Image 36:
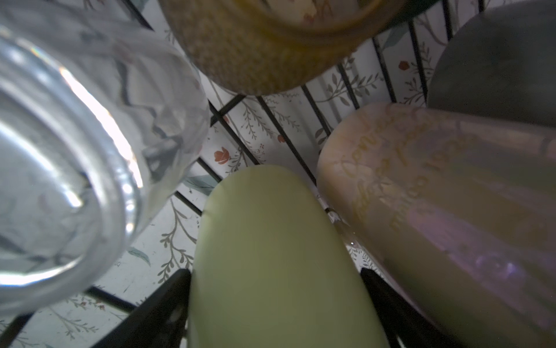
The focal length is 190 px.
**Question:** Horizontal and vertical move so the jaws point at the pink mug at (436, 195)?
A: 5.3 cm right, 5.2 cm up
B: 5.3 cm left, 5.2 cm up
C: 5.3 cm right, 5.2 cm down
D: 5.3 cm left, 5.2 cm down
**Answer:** A

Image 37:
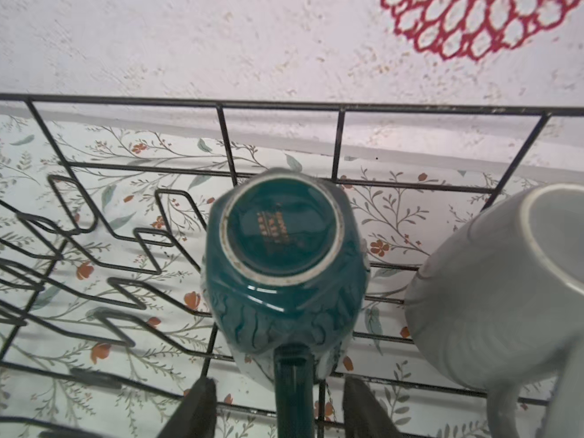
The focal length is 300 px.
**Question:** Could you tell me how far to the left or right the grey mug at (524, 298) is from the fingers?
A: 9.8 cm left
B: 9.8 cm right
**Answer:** B

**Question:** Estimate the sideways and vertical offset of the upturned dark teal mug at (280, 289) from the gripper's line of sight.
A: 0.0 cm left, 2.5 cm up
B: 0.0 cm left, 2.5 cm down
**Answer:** A

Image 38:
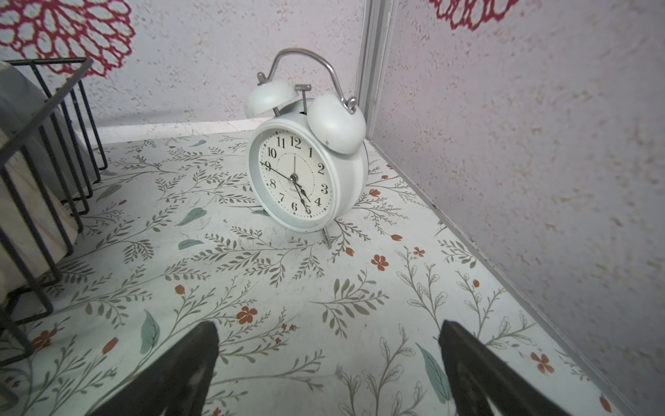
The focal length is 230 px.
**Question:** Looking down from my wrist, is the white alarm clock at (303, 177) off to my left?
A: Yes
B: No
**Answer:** A

